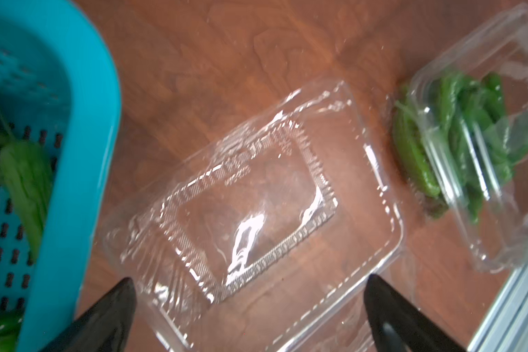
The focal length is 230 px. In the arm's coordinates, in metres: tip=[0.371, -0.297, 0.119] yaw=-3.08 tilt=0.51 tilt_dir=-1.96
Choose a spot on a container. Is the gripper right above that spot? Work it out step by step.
Container: at (247, 245)
Spot straight below the gripper: (225, 211)
Offset right in the image ≈ 0.019 m
Offset up in the image ≈ -0.028 m
Image right, in the arm's axes = (cos(yaw), sin(yaw)) = (cos(-3.08), sin(-3.08)) = (-0.998, -0.062)
Image up, in the arm's axes = (-sin(yaw), cos(yaw)) = (0.062, -0.998)
Move = offset right × image right + offset up × image up = 0.019 × (-0.998, -0.062) + (-0.028) × (0.062, -0.998) = (-0.021, 0.027) m
New position = tip + move = (0.371, -0.297) + (-0.021, 0.027) = (0.350, -0.270) m
Distance to move = √((-0.021)² + 0.027²) = 0.034 m
Lined up (within 0.02 m)? 0.034 ≥ 0.02, so no
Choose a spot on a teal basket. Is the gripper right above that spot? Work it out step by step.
Teal basket: at (7, 33)
Spot straight below the gripper: (225, 211)
Offset right in the image ≈ -0.085 m
Offset up in the image ≈ 0.087 m
Image right, in the arm's axes = (cos(yaw), sin(yaw)) = (cos(-3.08), sin(-3.08)) = (-0.998, -0.062)
Image up, in the arm's axes = (-sin(yaw), cos(yaw)) = (0.062, -0.998)
Move = offset right × image right + offset up × image up = -0.085 × (-0.998, -0.062) + 0.087 × (0.062, -0.998) = (0.090, -0.082) m
New position = tip + move = (0.371, -0.297) + (0.090, -0.082) = (0.461, -0.379) m
Distance to move = √(0.090² + (-0.082)²) = 0.122 m
Lined up (within 0.02 m)? 0.122 ≥ 0.02, so no
